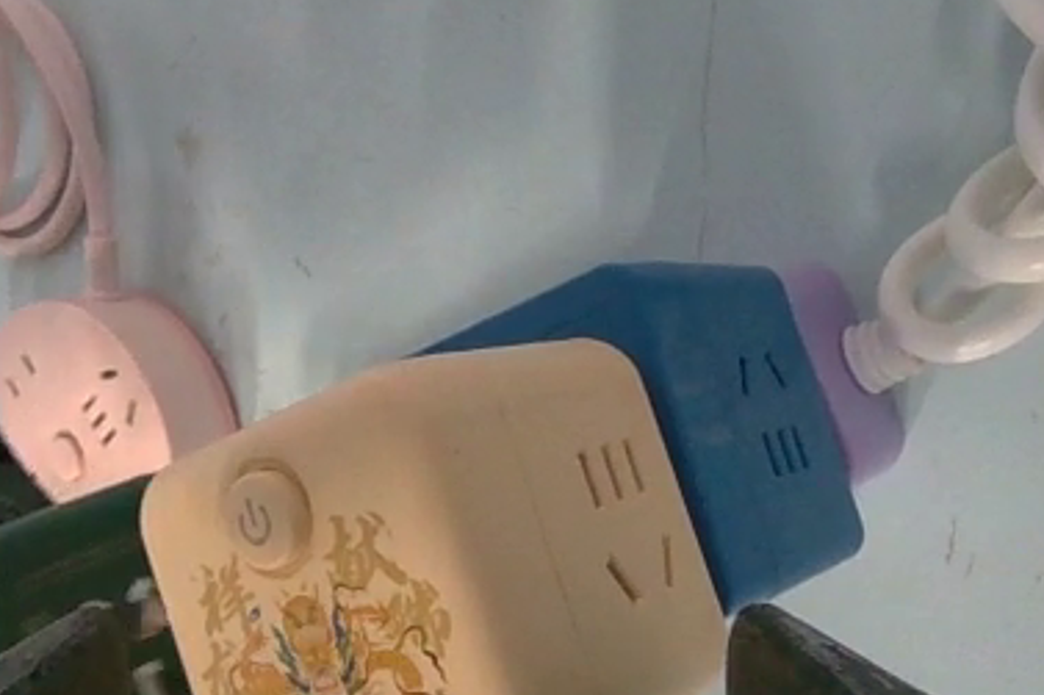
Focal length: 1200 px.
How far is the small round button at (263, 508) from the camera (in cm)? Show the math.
Actual size ≈ 1.3 cm
Edges: (241, 475), (298, 560)
Size in the image = √((298 − 241)² + (560 − 475)²) = 102 px
Depth = focal length × actual size / size in the image = 1200 × 1.3 / 102 = 15.3 cm
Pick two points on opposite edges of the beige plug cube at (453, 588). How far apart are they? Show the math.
Actual size ≈ 7.4 cm
Edges: (189, 677), (686, 511)
Size in the image = √((686 − 189)² + (677 − 511)²) = 524 px
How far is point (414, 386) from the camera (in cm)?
14.3
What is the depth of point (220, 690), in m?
0.163
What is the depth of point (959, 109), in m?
0.231
